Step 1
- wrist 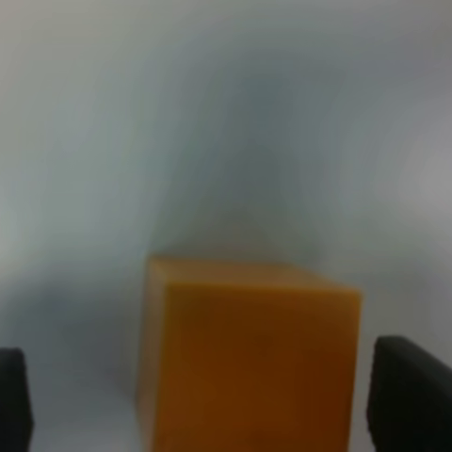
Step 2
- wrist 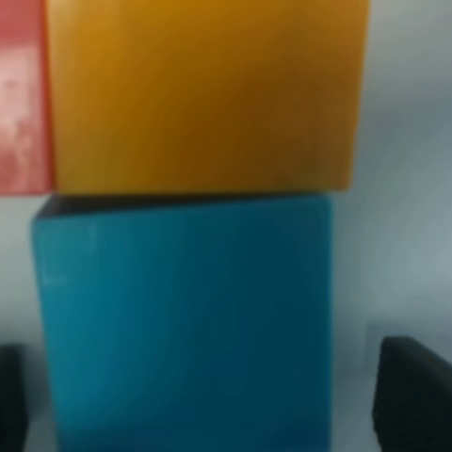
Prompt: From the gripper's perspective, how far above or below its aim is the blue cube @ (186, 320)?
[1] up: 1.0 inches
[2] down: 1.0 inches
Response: 1

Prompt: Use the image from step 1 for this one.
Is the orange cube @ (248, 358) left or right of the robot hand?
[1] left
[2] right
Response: 2

